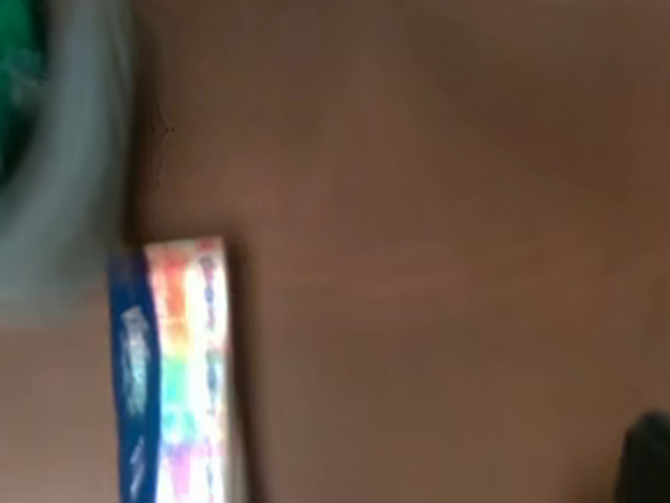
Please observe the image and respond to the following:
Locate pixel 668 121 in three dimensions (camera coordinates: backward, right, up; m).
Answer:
(-0.569, 0.246, 0.097)

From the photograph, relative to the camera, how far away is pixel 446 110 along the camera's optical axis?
55.9 cm

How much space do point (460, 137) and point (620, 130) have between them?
0.389ft

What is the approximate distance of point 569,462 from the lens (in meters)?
0.51

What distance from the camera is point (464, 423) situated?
50.9 cm

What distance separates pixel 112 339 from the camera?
458 millimetres

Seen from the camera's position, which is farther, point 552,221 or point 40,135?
point 552,221

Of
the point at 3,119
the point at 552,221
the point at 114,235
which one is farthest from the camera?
the point at 552,221

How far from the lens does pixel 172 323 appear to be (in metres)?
0.46

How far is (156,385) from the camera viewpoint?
1.463 feet

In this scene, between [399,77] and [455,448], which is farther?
[399,77]

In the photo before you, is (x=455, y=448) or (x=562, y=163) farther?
(x=562, y=163)

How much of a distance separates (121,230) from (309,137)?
150 millimetres

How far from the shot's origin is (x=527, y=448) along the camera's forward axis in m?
0.51

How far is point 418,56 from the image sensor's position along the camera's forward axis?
56.7cm

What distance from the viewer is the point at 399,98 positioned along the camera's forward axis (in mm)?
558

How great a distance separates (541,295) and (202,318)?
234 millimetres

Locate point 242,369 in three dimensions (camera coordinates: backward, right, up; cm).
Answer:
(-50.6, -6.3, -7.8)

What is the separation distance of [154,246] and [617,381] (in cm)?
32.7

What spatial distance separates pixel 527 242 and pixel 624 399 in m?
0.12

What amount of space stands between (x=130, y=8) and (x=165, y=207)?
16.4cm

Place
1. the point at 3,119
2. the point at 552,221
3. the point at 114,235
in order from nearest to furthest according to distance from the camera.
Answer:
the point at 3,119 < the point at 114,235 < the point at 552,221

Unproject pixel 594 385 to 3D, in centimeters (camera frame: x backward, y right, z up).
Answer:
(-52.0, 17.2, -8.9)
